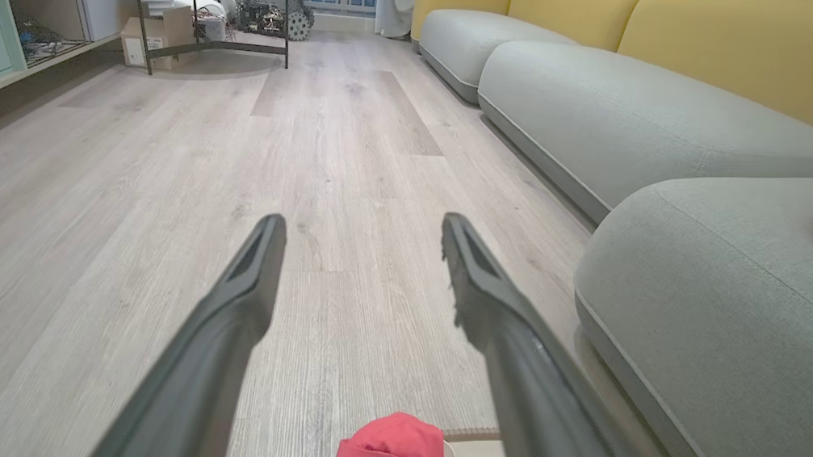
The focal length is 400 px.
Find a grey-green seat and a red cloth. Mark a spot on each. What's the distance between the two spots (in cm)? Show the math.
Grey-green seat: at (736, 320), depth ≈ 42.1 cm
Red cloth: at (392, 451), depth ≈ 39.3 cm
Gap in the image plane ≈ 40.3 cm
Depth gap = 42.1 - 39.3 = 2.8 cm
Distance = √(gap in the image plane² + depth gap²) = √(40.3² + 2.8²) = 40.4 cm
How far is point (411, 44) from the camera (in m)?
3.201
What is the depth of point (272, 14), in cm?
299.2
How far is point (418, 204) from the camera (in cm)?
111.0
